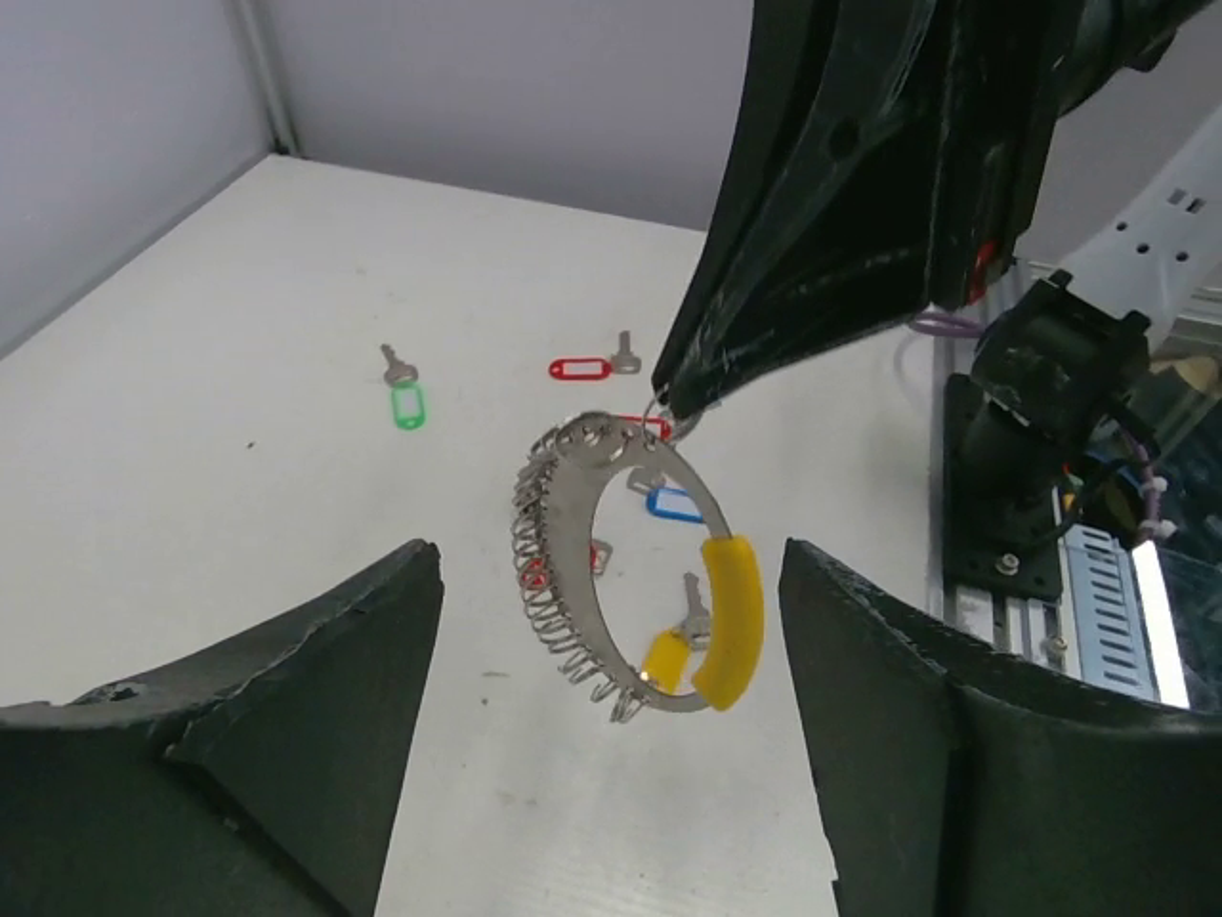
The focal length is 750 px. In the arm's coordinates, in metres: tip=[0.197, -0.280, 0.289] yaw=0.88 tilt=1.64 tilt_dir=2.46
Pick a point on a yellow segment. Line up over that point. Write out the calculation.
Yellow segment: at (736, 591)
Where the gripper would land: (605, 904)
Gap right in the picture ≈ 0.038 m
Gap up in the picture ≈ 0.040 m
Picture right, in the arm's axes = (cos(yaw), sin(yaw)) = (cos(0.88), sin(0.88)) = (0.637, 0.771)
Picture up, in the arm's axes = (-sin(yaw), cos(yaw)) = (-0.771, 0.637)
Move = gap right · picture right + gap up · picture up = 0.038 · (0.637, 0.771) + 0.040 · (-0.771, 0.637) = (-0.007, 0.055) m
Goal = tip + move = (0.197, -0.280) + (-0.007, 0.055) = (0.190, -0.225) m
Distance to move = √((-0.007)² + 0.055²) = 0.055 m
Already lined up (within 0.02 m)? 0.055 ≥ 0.02, so no
